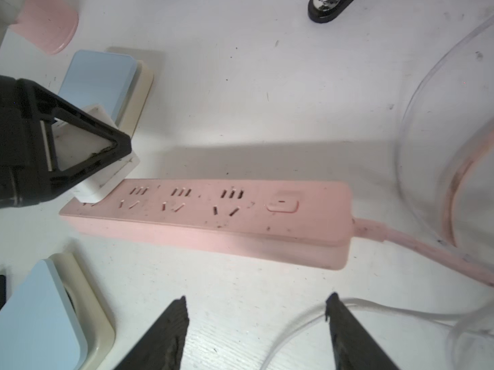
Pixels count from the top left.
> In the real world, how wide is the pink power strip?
Around 4.6 centimeters across.
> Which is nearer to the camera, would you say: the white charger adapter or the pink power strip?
The pink power strip is nearer the lens.
